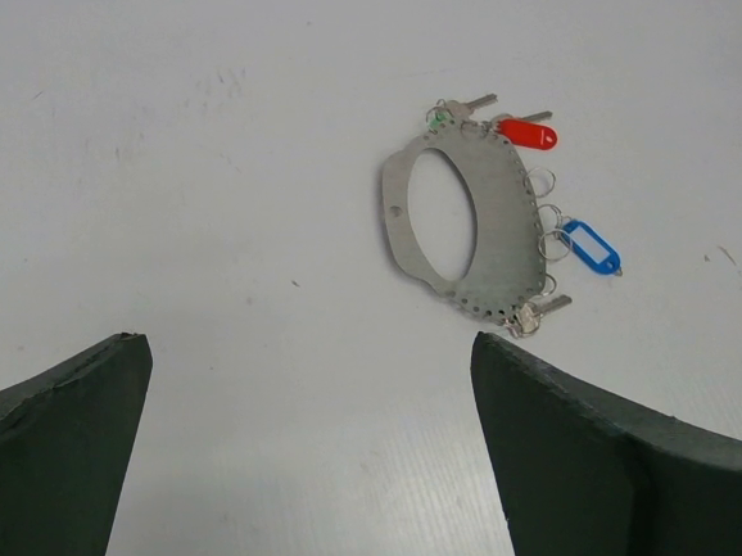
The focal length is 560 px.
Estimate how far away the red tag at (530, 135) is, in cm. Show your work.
Physical span ≈ 4.3 cm
Endpoints: (499, 129), (556, 140)
Apparent span = √((556 − 499)² + (140 − 129)²) = 58 px
Depth = focal length × physical span ÷ apparent span = 560 × 4.3 ÷ 58 = 41.5 cm
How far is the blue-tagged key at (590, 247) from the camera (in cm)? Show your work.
Physical span ≈ 5.1 cm
Endpoints: (565, 222), (619, 276)
Apparent span = √((619 − 565)² + (276 − 222)²) = 76 px
Depth = focal length × physical span ÷ apparent span = 560 × 5.1 ÷ 76 = 37.6 cm
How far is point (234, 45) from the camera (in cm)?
47.9
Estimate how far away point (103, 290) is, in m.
0.402
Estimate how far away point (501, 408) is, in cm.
12.5
